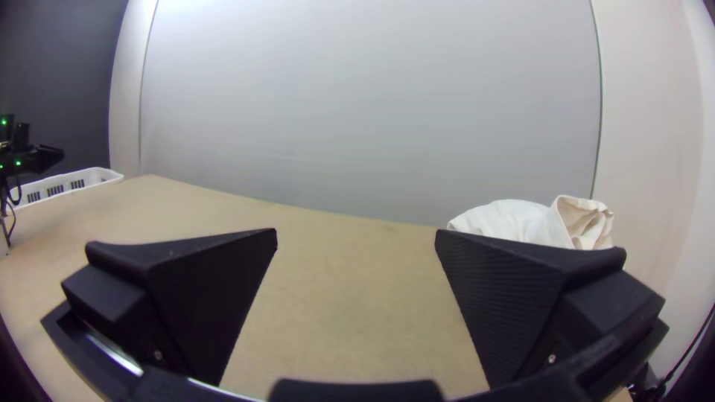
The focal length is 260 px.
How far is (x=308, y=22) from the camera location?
65.3 centimetres

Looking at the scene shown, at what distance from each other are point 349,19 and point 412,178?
47.2cm

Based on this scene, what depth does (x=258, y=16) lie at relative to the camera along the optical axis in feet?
2.25

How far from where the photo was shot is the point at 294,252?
1.281 ft

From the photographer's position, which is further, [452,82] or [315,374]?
[452,82]

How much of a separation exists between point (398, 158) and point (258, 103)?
453 millimetres

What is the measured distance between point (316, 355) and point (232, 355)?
0.265 ft

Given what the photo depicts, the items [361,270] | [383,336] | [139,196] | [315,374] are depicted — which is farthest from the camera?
[139,196]

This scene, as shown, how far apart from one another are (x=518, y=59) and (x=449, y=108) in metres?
0.25

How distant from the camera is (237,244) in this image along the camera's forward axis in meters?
0.07

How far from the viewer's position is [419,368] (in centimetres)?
18.0

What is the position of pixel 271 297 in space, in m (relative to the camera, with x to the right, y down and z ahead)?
(-0.105, 0.154, 0.272)

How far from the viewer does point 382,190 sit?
683 millimetres

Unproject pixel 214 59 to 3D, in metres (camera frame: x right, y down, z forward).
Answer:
(-0.518, -0.402, 0.752)

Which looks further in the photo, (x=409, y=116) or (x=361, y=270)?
(x=409, y=116)

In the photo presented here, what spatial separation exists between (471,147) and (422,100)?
0.572ft

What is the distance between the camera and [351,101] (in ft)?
2.18

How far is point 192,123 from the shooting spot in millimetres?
815

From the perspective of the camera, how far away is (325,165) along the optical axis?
0.71 metres

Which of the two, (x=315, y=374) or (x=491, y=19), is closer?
(x=315, y=374)

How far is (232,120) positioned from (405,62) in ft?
1.88

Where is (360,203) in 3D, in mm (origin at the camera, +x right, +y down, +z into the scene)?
(6, 91, 704)

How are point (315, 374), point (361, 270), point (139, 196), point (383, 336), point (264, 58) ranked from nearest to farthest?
point (315, 374)
point (383, 336)
point (361, 270)
point (139, 196)
point (264, 58)
